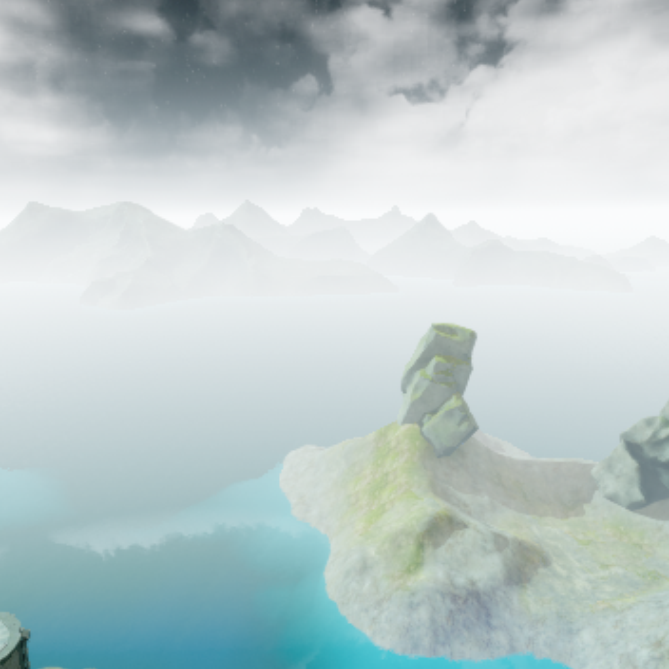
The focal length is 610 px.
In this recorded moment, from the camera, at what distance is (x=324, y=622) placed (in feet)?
211

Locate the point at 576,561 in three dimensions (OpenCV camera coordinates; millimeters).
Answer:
(27701, 26822, 69637)

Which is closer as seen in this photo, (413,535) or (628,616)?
(628,616)

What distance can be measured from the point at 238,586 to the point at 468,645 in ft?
105

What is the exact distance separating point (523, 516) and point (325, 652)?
32700 mm

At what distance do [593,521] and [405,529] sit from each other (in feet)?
90.0

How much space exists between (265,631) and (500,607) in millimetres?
26235

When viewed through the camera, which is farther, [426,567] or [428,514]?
[428,514]

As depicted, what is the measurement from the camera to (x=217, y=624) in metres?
70.7

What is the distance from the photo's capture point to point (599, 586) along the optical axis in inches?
2553

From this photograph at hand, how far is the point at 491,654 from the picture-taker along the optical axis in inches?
2264

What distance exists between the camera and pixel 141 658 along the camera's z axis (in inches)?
2688

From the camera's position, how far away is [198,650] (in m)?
66.1

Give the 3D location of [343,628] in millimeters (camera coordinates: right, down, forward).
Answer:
(783, 31559, 62345)

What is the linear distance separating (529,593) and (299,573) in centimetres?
2913

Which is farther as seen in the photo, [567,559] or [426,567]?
[567,559]

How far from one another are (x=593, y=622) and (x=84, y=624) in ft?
192

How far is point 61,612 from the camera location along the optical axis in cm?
7482

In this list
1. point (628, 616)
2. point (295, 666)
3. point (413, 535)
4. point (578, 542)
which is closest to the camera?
point (628, 616)

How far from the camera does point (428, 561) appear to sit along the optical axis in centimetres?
6496

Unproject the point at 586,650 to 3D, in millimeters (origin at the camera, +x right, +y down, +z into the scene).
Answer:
(23658, 30449, 56695)

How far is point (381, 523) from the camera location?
73258mm

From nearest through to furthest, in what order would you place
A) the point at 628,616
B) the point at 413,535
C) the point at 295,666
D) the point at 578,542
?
the point at 628,616
the point at 295,666
the point at 413,535
the point at 578,542
